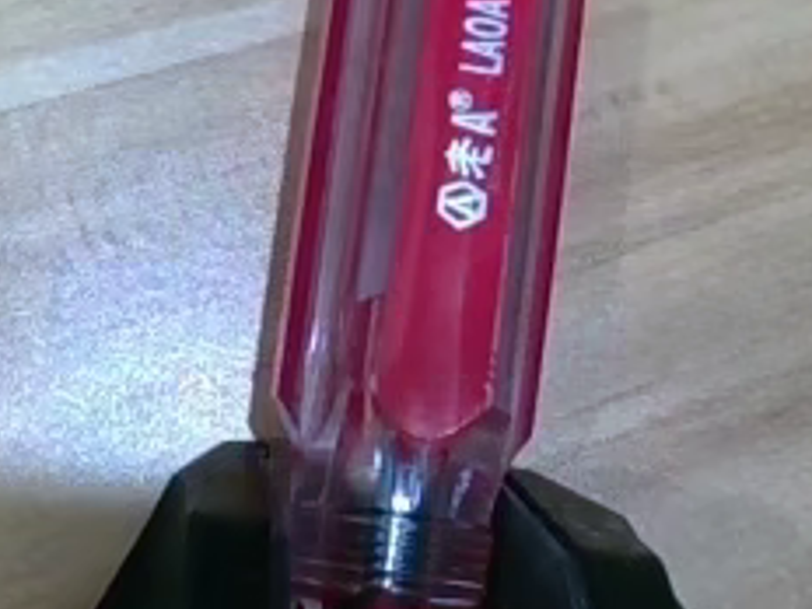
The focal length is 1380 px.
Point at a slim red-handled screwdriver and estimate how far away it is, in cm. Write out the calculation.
Location: (432, 117)
Endpoints: (286, 309), (540, 343)
Apparent size = sqrt((540 - 286)^2 + (343 - 309)^2) = 256 px
True size ≈ 2.1 cm
Distance from the camera = focal length * true size / apparent size = 1380 * 2.1 / 256 = 11.3 cm
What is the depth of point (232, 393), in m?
0.126
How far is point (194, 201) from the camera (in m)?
0.127
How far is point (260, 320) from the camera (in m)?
0.126
